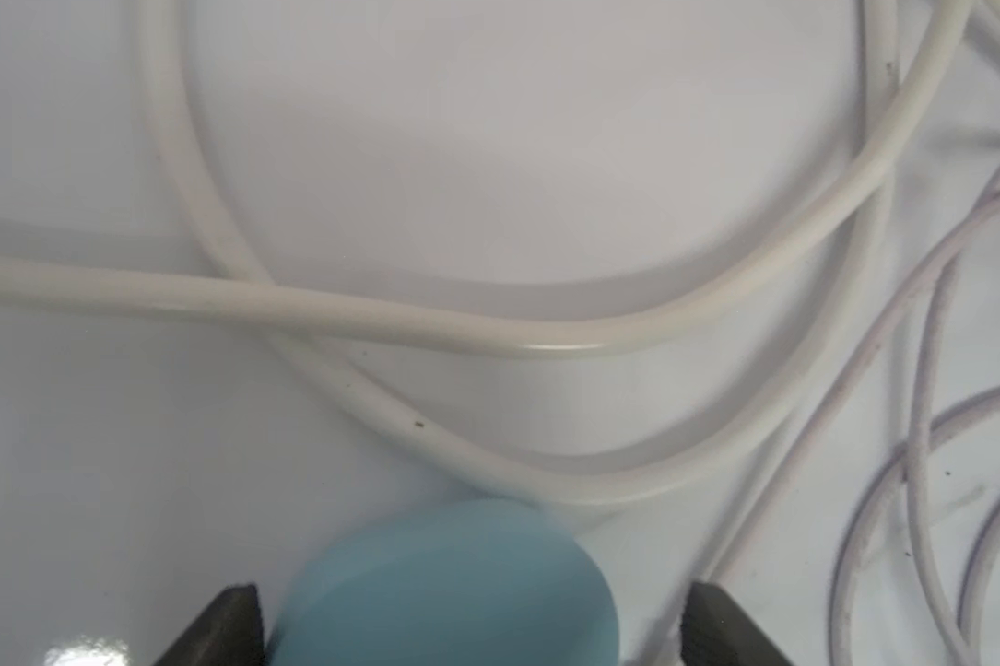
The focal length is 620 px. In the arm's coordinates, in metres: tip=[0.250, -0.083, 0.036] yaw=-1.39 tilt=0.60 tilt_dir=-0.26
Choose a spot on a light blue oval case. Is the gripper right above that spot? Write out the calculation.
Light blue oval case: at (443, 650)
Going straight down, the gripper lands at: (476, 625)
Offset right in the image ≈ -0.006 m
Offset up in the image ≈ 0.000 m
Image right, in the arm's axes = (cos(yaw), sin(yaw)) = (cos(-1.39), sin(-1.39)) = (0.180, -0.984)
Image up, in the arm's axes = (-sin(yaw), cos(yaw)) = (0.984, 0.180)
Move = offset right × image right + offset up × image up = -0.006 × (0.180, -0.984) + 0.000 × (0.984, 0.180) = (-0.001, 0.006) m
Target = tip + move = (0.250, -0.083) + (-0.001, 0.006) = (0.249, -0.077) m
Distance to move = √((-0.001)² + 0.006²) = 0.006 m
Lined up (within 0.02 m)? 0.006 < 0.02, so yes
